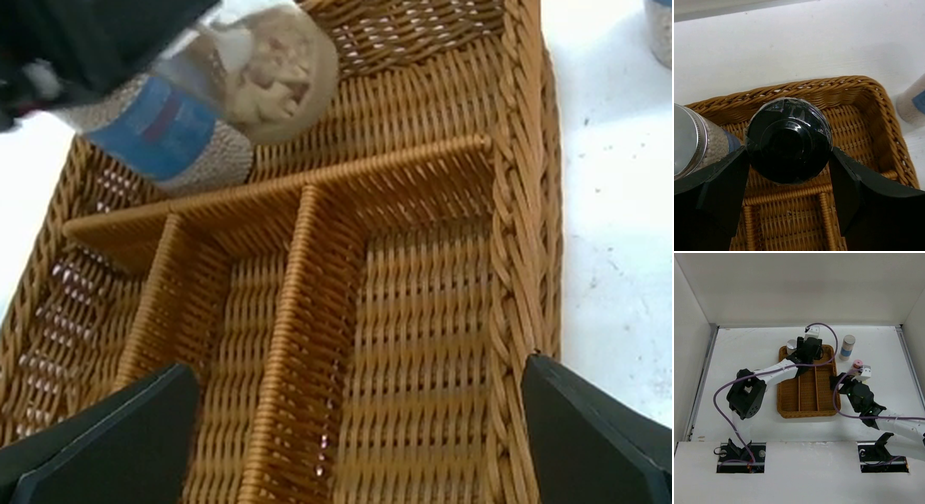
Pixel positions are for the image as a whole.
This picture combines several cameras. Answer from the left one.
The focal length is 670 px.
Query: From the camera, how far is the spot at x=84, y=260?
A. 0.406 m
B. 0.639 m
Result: A
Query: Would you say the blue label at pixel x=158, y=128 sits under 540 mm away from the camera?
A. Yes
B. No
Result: A
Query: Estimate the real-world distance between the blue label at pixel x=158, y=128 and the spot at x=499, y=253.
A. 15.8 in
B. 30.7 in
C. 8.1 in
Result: C
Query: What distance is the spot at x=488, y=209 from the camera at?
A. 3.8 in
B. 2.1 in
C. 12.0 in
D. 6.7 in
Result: C
